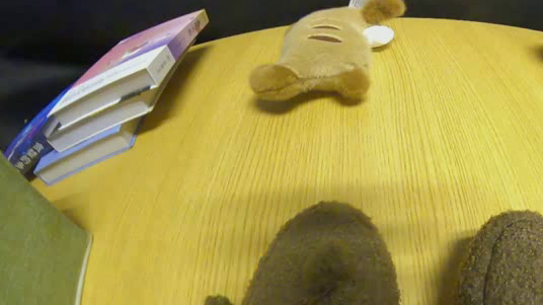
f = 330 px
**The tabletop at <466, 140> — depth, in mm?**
256 millimetres.

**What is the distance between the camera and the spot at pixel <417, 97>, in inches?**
12.5 inches.

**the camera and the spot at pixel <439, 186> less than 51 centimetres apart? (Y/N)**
Y.

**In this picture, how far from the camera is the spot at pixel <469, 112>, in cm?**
28.3 centimetres.

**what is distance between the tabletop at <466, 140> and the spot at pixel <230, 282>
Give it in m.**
0.235 metres.

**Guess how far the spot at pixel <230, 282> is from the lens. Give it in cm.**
21.6 centimetres.

